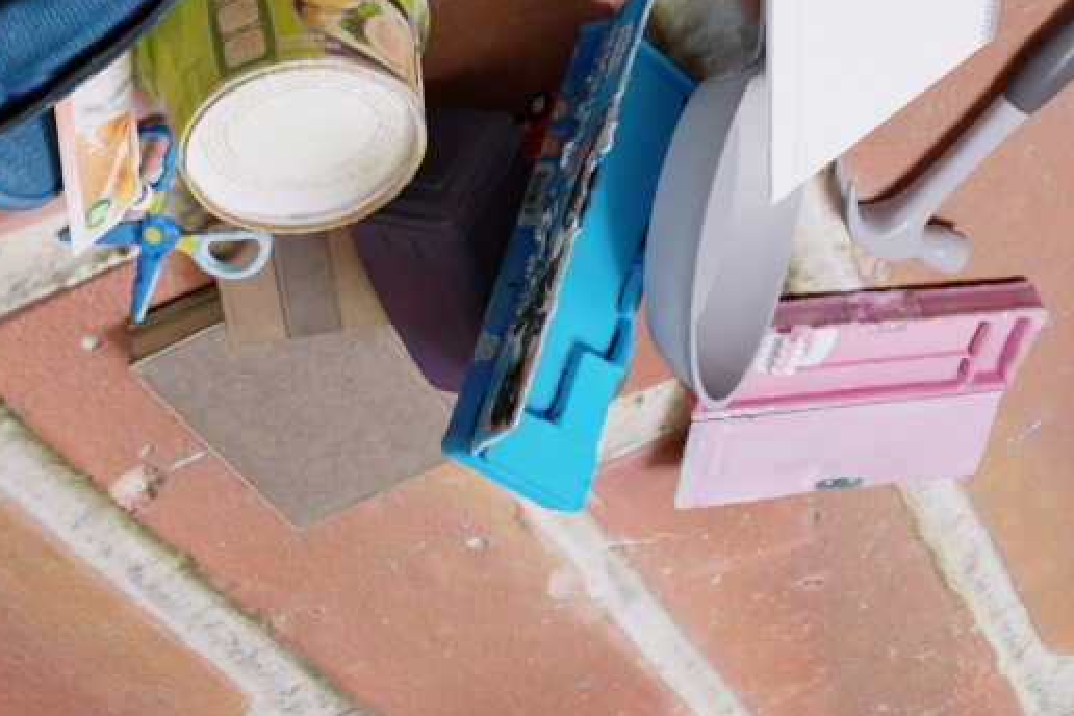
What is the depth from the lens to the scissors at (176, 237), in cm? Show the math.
Edge pixels: (137, 130), (267, 263)
Physical span across the line of sight ≈ 9.9 cm
Apparent span = √((267 − 137)² + (263 − 130)²) = 186 px
Focal length ≈ 1910 px
Depth = focal length × physical span ÷ apparent span = 1910 × 9.9 ÷ 186 = 101.7 cm
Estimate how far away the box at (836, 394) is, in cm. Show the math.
Edge pixels: (675, 504), (1035, 290)
Physical span across the line of sight ≈ 28.0 cm
Apparent span = √((1035 − 675)² + (504 − 290)²) = 419 px
Depth = focal length × physical span ÷ apparent span = 1910 × 28.0 ÷ 419 = 127.6 cm
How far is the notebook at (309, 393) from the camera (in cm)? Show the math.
Edge pixels: (199, 289), (397, 487)
Physical span across the line of sight ≈ 16.9 cm
Apparent span = √((397 − 199)² + (487 − 289)²) = 280 px
Depth = focal length × physical span ÷ apparent span = 1910 × 16.9 ÷ 280 = 115.3 cm
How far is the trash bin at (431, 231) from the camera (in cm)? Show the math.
Edge pixels: (522, 116), (432, 387)
Physical span across the line of sight ≈ 15.3 cm
Apparent span = √((522 − 432)² + (387 − 116)²) = 286 px
Depth = focal length × physical span ÷ apparent span = 1910 × 15.3 ÷ 286 = 102.2 cm
